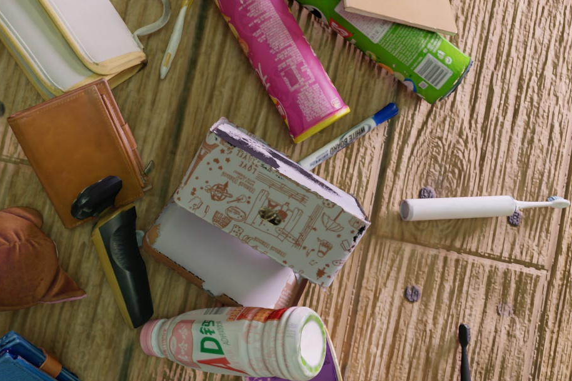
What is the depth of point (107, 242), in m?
0.568
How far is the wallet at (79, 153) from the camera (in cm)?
59.9
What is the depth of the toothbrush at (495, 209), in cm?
70.4
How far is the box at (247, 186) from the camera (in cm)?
59.9
